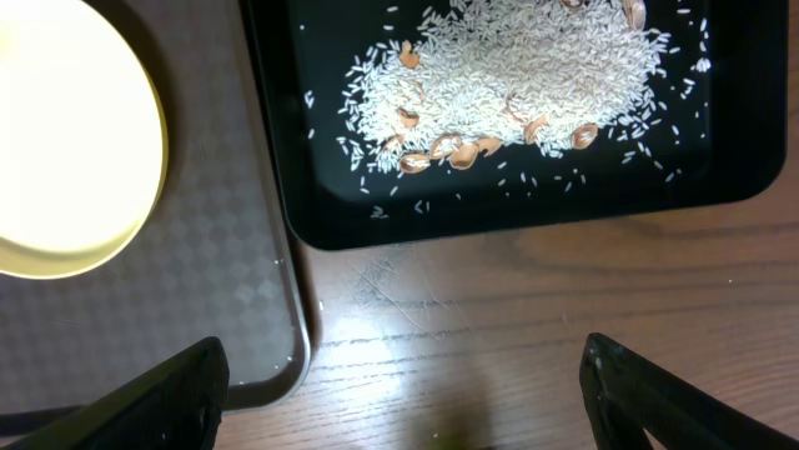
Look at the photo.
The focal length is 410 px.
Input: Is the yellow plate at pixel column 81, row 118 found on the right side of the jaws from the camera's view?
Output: No.
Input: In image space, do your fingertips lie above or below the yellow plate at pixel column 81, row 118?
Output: Below.
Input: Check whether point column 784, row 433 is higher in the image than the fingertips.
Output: No.
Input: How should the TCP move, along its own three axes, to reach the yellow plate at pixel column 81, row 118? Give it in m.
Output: Left by 0.212 m, up by 0.023 m, forward by 0.200 m.
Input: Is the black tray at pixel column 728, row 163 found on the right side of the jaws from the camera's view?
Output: Yes.
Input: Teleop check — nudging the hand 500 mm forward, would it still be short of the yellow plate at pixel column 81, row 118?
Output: No.
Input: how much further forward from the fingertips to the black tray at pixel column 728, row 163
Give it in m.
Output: Approximately 0.171 m.
